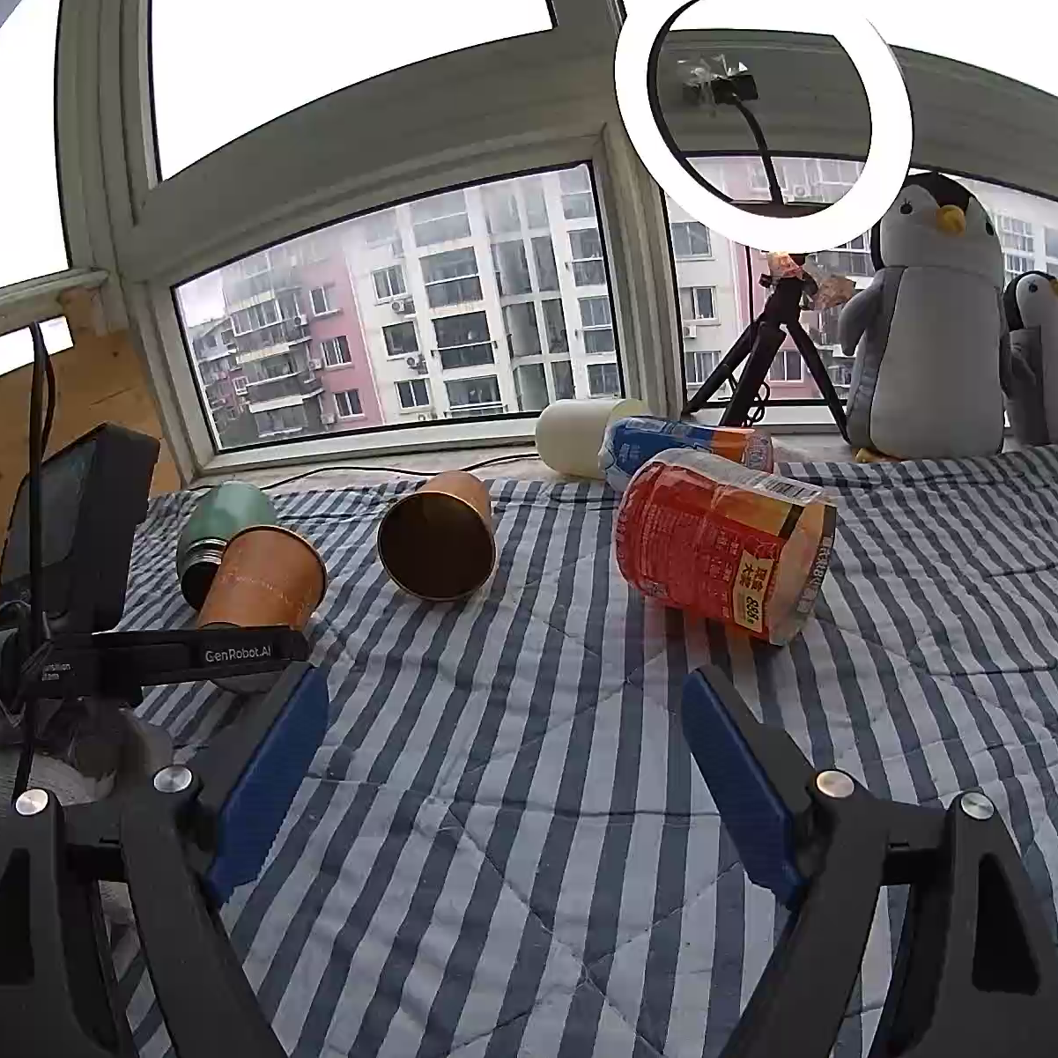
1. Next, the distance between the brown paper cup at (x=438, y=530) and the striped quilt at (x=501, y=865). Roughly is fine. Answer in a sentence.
Going straight from the brown paper cup at (x=438, y=530) to the striped quilt at (x=501, y=865) covers 221mm.
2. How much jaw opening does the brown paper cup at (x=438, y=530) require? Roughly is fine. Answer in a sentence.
Edge to edge, the brown paper cup at (x=438, y=530) spans 74mm.
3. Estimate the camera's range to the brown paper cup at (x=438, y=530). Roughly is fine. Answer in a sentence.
The brown paper cup at (x=438, y=530) sits 354mm from the camera.
